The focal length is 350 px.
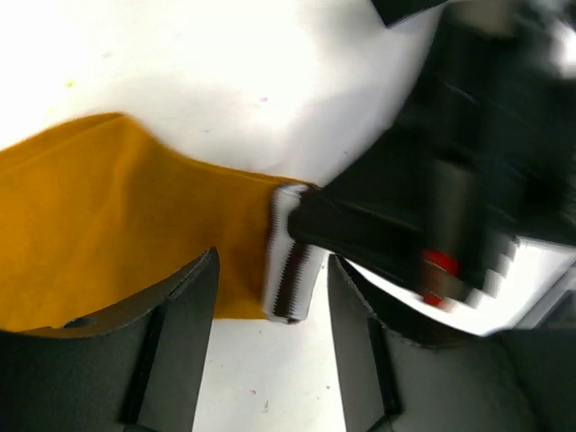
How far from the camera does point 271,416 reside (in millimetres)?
218

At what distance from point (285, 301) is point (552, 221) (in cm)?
12.4

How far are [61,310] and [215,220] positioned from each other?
82mm

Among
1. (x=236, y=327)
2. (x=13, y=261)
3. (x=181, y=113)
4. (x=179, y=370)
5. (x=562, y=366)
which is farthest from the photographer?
(x=236, y=327)

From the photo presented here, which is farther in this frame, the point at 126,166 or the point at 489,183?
the point at 126,166

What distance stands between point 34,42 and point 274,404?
0.23m

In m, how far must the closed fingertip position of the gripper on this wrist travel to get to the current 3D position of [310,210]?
0.04

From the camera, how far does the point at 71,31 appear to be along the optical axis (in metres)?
0.15

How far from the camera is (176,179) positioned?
178 mm

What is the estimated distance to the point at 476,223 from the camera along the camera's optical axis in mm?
107

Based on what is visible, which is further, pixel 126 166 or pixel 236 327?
pixel 236 327

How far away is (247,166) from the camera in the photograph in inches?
7.88

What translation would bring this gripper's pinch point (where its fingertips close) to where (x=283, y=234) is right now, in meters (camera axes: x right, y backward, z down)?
(0.004, -0.040, -0.009)

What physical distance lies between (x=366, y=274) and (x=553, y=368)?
22.4 cm

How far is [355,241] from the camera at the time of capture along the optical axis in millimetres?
160

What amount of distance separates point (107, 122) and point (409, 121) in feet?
0.43

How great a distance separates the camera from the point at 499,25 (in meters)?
0.10

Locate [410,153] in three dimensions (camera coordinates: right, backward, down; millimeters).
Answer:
(48, -136, -25)

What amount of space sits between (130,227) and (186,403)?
0.305 feet

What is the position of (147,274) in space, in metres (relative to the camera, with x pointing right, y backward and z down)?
(-0.069, -0.173, 0.027)

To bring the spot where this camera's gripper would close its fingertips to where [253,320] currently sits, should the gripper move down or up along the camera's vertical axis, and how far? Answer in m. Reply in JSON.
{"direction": "down", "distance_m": 0.043}

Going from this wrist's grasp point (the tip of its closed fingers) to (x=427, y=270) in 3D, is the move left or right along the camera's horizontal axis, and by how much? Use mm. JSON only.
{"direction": "right", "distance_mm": 55}

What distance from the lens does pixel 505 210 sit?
103 mm

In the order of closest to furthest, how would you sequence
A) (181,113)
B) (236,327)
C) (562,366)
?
(562,366) < (181,113) < (236,327)

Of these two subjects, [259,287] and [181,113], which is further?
[259,287]

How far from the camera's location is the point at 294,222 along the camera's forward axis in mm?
184

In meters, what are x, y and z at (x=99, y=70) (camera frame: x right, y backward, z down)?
(-0.085, -0.158, -0.067)
